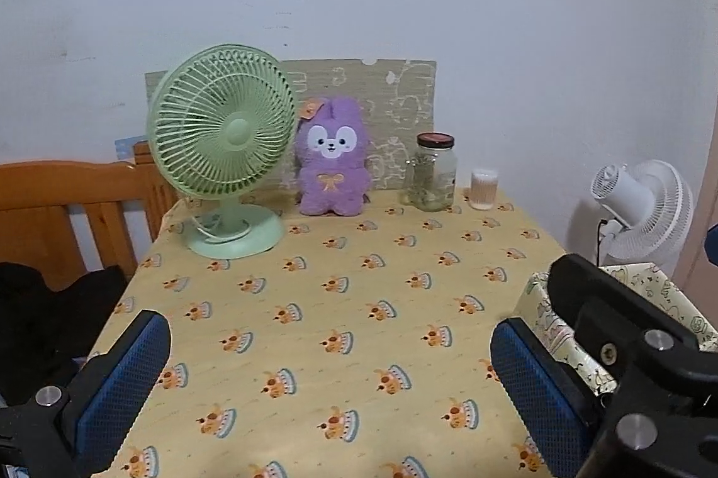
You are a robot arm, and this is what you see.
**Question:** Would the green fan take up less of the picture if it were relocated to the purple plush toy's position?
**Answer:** yes

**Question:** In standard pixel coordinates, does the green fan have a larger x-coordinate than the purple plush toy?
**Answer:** no

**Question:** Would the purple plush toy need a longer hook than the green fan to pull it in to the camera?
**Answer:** yes

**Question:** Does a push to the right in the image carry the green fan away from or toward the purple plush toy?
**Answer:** toward

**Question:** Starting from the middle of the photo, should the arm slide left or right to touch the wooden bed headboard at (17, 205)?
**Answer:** left

